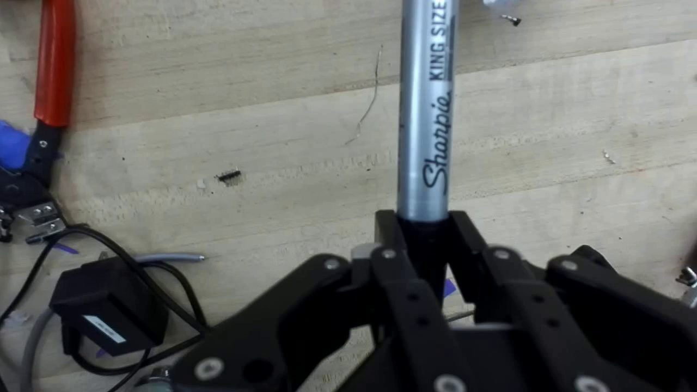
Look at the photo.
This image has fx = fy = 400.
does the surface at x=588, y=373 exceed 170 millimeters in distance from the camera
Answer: no
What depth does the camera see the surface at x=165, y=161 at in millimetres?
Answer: 272
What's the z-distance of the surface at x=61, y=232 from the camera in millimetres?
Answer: 266
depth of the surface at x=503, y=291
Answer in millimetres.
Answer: 104
